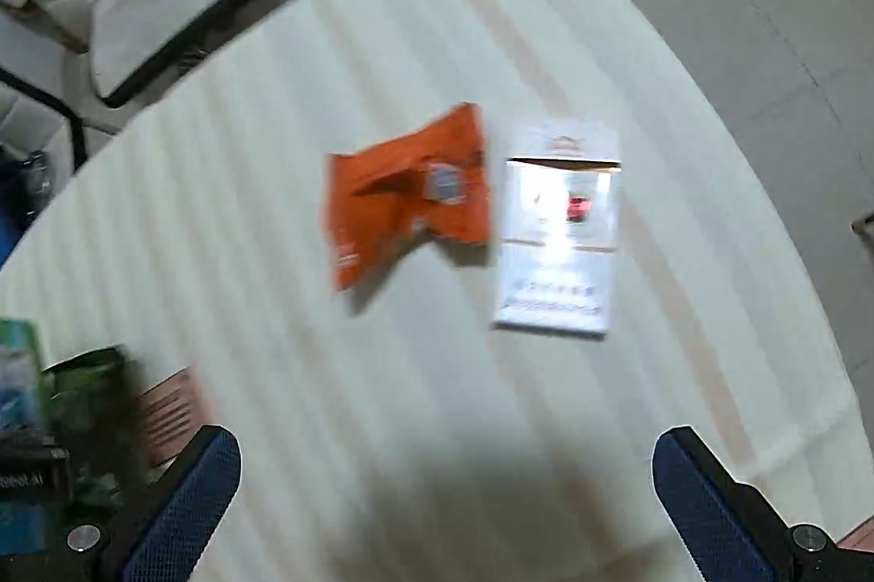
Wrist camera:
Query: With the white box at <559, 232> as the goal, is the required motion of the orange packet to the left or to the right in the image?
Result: Right.
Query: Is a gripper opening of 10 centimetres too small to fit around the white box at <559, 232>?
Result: No.
